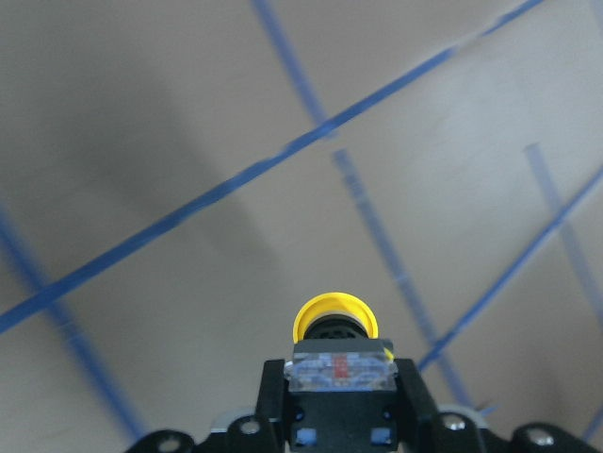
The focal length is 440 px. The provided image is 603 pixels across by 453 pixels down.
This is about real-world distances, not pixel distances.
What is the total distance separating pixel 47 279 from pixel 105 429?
0.112 meters

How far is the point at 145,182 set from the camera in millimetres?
339

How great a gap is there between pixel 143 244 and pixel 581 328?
1.707 ft

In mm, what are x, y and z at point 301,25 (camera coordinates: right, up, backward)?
(-4, 182, -397)

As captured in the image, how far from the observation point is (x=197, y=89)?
0.370 meters

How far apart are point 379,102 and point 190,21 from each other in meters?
0.185

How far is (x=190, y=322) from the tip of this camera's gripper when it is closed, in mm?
216

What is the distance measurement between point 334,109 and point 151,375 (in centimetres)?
27.9

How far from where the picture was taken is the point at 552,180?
0.514 meters

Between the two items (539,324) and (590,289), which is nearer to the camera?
(539,324)

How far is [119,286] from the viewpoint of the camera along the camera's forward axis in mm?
320

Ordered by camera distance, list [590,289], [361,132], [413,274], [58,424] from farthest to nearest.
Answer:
[590,289] → [413,274] → [361,132] → [58,424]

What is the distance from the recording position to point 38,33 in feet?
1.013

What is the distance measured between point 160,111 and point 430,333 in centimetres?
33.7

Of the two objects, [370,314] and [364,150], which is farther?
[364,150]

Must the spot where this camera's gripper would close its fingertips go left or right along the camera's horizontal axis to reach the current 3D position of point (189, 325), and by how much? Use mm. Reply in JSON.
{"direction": "left", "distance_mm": 104}

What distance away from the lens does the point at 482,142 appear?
468mm

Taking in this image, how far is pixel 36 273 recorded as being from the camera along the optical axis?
290 mm

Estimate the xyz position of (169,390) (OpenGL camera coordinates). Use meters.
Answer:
(-0.105, -0.126, -0.334)

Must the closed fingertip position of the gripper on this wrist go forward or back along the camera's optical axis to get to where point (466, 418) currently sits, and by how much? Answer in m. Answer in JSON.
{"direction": "back", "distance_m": 0.047}

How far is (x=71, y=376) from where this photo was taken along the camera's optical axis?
0.296 meters

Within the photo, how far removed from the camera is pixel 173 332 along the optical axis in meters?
0.340

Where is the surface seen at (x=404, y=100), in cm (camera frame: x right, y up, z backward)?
(9.8, 12.3, -43.0)

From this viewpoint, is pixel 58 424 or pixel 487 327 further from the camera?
pixel 487 327

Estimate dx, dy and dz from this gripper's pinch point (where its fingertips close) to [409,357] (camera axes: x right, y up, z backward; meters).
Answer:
(0.095, -0.077, -0.289)

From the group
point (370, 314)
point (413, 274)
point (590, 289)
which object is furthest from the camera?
point (590, 289)

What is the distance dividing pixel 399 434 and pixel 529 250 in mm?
426
